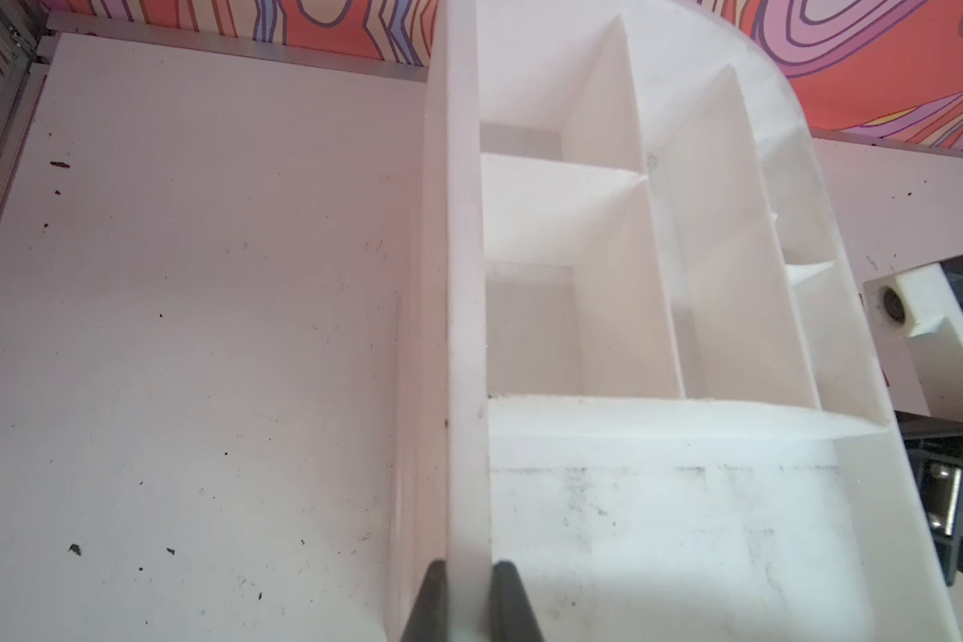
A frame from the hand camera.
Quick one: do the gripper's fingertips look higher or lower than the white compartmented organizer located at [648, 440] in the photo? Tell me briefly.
The gripper's fingertips are lower in the photo.

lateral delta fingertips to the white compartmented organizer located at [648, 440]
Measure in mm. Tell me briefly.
Should be 63 mm to the right.

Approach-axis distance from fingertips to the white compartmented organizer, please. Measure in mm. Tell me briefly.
66 mm more.

